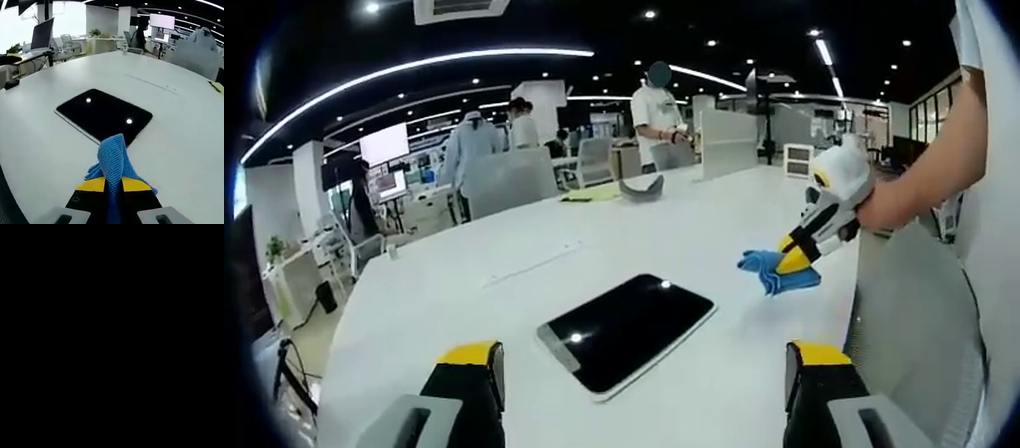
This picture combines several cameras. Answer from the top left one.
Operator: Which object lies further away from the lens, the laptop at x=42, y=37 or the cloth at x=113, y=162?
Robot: The laptop.
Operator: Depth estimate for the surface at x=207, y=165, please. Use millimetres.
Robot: 197 millimeters.
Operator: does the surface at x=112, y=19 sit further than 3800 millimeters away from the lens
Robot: Yes.
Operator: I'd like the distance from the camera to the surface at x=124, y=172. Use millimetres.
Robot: 111 millimeters.
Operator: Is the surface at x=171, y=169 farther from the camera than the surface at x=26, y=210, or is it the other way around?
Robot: The surface at x=171, y=169.
